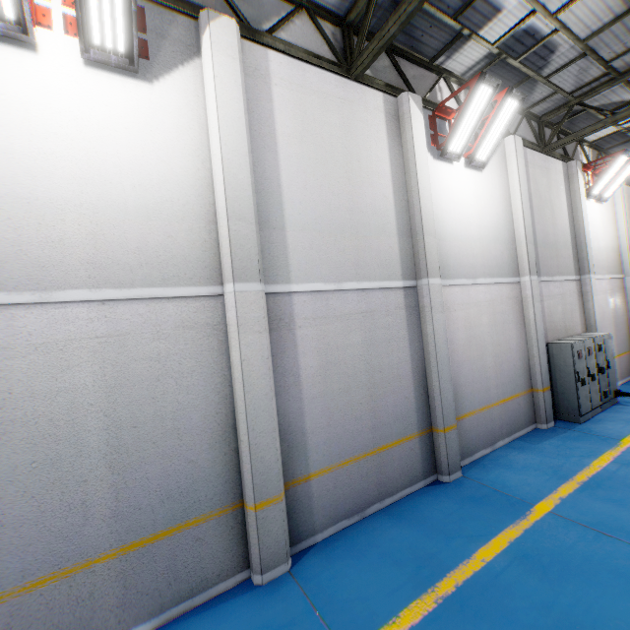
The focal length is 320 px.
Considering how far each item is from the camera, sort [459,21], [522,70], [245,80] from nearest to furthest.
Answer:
[245,80]
[459,21]
[522,70]

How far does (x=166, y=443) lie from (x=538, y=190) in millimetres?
11662

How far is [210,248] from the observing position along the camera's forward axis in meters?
4.45

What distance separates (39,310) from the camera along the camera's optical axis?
3.47m

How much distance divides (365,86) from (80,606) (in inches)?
352

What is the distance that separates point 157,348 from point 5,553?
95.9 inches

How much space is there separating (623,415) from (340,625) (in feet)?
32.3

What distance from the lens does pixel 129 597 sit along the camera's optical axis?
12.2ft

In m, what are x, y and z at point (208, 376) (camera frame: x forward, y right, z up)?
(4.32, -1.47, -0.84)

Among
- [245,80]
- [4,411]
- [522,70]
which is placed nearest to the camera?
[4,411]

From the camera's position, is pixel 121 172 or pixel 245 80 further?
pixel 245 80

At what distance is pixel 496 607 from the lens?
3.63 meters

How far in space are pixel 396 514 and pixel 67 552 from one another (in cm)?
469

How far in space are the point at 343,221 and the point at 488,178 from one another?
5.10 m

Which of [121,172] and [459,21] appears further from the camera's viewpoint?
[459,21]

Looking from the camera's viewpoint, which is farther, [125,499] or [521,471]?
[521,471]

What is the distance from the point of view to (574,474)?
6156 millimetres

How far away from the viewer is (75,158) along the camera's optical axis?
12.2 feet

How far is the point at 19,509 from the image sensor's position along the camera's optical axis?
129 inches

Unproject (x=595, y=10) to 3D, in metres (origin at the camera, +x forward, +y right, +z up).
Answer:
(6.37, 5.66, 6.16)

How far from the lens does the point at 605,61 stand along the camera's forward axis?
780cm

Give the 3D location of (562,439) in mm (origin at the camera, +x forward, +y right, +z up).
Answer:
(7730, 6076, -3056)

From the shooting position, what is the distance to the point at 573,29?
677 cm
